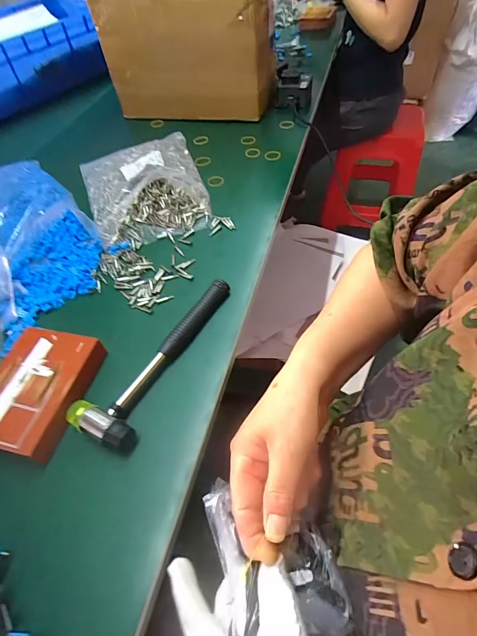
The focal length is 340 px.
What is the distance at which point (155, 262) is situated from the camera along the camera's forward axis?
519 mm

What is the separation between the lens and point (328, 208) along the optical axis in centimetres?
157.8

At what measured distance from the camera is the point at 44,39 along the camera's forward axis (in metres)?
0.908

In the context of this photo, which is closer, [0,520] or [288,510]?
[288,510]

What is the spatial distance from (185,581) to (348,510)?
0.475 ft

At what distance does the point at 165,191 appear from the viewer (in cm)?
62.1

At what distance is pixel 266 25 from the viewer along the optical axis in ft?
2.269

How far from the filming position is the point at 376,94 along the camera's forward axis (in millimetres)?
1127

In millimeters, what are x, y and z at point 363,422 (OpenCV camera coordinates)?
(97, 81, 268)

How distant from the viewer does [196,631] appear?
0.818ft

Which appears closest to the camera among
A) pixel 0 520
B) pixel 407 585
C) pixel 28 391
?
pixel 407 585

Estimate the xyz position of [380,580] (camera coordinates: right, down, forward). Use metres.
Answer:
(0.087, 0.161, 0.210)

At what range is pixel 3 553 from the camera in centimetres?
30.7

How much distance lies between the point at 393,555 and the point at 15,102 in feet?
4.178

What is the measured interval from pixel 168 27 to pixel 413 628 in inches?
36.60

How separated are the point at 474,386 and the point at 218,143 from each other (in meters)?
0.810

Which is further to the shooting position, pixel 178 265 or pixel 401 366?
pixel 178 265

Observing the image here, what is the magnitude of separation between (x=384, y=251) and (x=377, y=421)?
186mm

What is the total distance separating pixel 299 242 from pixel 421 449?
1.000 metres

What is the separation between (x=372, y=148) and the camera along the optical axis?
1332mm

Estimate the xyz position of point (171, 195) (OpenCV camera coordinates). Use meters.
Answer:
(-0.119, -0.218, 0.611)

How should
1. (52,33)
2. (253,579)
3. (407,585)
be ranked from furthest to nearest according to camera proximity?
1. (52,33)
2. (253,579)
3. (407,585)

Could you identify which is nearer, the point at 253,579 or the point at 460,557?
the point at 460,557
